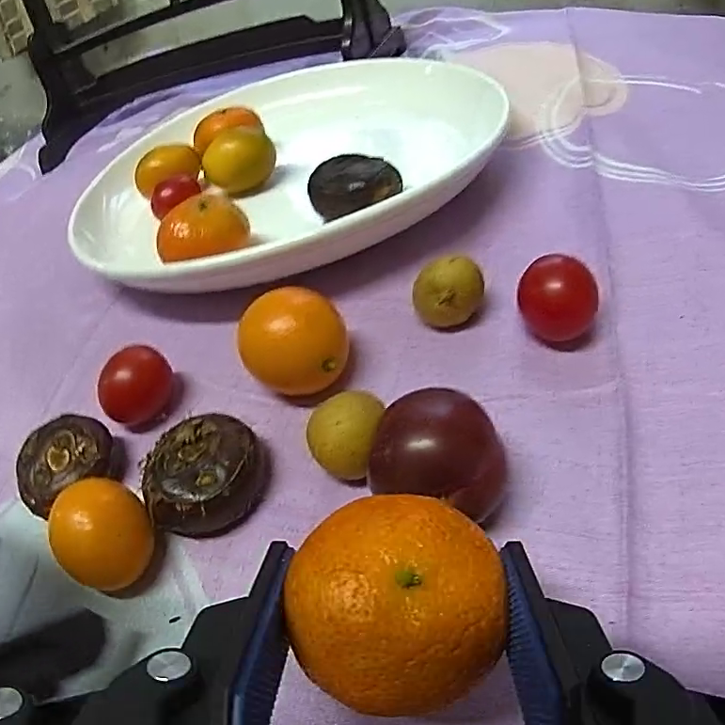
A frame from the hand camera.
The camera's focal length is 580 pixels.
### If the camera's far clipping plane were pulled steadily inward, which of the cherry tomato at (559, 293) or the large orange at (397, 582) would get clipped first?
The cherry tomato

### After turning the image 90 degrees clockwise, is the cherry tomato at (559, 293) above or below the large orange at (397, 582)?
Below

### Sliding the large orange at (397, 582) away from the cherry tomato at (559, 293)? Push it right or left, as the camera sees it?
Left

